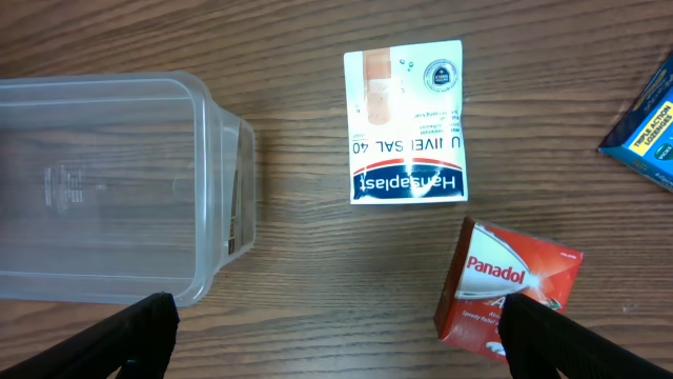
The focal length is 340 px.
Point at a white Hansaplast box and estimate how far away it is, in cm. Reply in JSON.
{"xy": [405, 120], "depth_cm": 22.9}
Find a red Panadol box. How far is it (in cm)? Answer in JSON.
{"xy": [509, 279], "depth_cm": 22.7}
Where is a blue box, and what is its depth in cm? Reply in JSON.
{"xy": [647, 120], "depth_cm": 21.0}
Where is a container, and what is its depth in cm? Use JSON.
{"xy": [105, 190], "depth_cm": 31.2}
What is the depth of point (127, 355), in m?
0.075
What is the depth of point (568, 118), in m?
0.246
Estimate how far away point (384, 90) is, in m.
0.232
